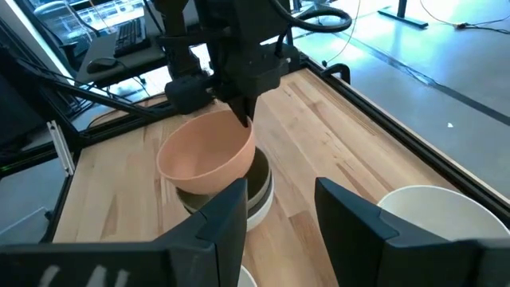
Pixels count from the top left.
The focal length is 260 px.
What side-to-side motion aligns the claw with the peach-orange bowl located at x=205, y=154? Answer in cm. 10.2 to the left
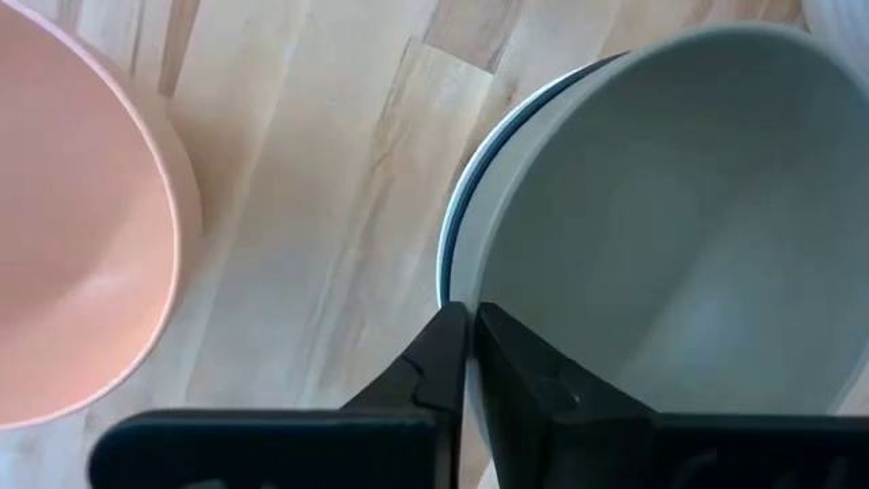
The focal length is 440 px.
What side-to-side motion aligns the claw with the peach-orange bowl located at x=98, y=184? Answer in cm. 17.1 to the left
